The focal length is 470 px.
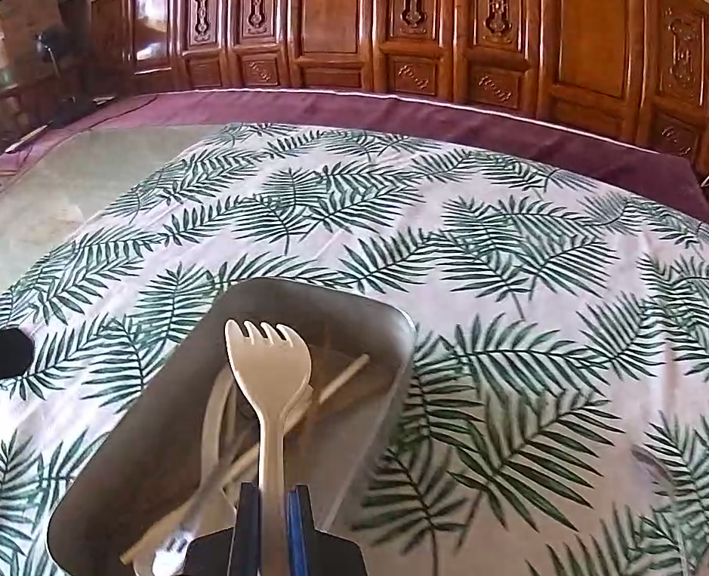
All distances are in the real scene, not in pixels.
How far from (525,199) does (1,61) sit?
6.313 ft

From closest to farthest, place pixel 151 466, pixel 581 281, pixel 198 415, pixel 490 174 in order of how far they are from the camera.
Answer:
1. pixel 151 466
2. pixel 198 415
3. pixel 581 281
4. pixel 490 174

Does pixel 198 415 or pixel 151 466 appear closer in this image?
pixel 151 466

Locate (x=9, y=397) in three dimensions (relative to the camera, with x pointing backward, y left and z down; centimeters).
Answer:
(-28.3, 26.8, 7.5)

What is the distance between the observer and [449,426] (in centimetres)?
26.6

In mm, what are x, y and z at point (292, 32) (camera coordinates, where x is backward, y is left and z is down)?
(-1250, 147, -784)

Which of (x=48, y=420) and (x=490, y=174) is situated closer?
(x=48, y=420)

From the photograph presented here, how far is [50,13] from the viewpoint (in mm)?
1386

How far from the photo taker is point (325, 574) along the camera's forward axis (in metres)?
0.08

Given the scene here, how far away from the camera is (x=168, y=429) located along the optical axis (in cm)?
24.0

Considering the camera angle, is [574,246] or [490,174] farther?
[490,174]

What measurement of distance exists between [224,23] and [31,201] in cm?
103.2

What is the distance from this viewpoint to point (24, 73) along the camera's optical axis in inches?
52.94

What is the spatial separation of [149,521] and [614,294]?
39.5 centimetres

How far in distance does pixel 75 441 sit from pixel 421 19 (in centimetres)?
123.8

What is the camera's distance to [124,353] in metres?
0.32

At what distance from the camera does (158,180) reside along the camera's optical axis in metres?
0.56

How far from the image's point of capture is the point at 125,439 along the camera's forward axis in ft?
0.68

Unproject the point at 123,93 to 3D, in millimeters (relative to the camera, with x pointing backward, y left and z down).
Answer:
(-1578, 857, -823)

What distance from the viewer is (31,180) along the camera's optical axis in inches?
26.36

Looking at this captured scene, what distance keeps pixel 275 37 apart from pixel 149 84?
1.870ft

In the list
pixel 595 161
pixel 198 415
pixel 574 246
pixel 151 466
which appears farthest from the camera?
pixel 595 161

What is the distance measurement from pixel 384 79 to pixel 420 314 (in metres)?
1.06
